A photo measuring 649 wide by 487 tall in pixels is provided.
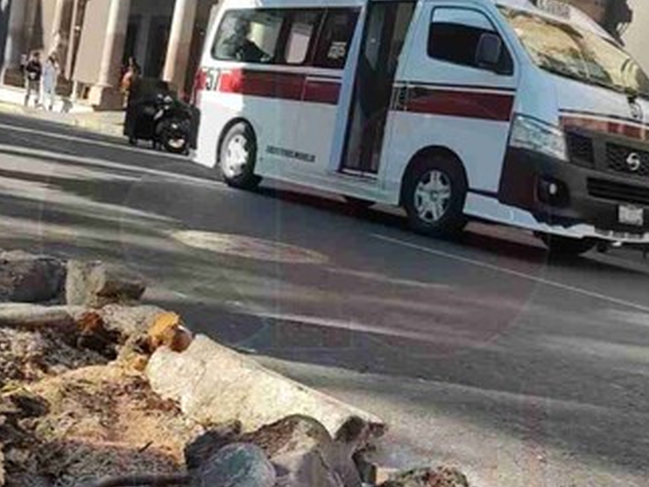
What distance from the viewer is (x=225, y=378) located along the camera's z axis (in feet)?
11.9

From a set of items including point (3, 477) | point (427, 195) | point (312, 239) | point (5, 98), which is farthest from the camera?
point (5, 98)

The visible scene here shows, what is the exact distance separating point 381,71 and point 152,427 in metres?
9.10

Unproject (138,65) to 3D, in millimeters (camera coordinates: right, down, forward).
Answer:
(-5215, -4976, 32501)

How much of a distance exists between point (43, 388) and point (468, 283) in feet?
16.6

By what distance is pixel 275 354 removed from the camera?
520cm

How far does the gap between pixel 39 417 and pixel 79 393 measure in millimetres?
238

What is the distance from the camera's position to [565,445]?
441 centimetres

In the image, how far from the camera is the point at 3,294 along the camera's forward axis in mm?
4764

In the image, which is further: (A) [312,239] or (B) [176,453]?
(A) [312,239]

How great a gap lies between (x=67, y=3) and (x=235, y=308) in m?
31.2

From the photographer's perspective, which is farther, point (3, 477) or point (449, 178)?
point (449, 178)

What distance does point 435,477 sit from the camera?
3025 mm

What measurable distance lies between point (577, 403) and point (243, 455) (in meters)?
2.84

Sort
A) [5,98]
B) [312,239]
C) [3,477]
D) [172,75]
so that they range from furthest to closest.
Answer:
[5,98], [172,75], [312,239], [3,477]

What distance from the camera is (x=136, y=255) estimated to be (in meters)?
7.39

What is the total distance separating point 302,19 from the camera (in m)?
13.2

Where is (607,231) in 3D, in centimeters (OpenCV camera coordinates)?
(257, -11, 1059)

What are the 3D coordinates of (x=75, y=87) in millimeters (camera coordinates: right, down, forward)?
(-7246, -4527, 33720)

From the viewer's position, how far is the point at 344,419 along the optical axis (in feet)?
10.6

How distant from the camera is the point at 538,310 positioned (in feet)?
25.0

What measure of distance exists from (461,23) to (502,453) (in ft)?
25.3

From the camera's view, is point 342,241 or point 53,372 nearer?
point 53,372
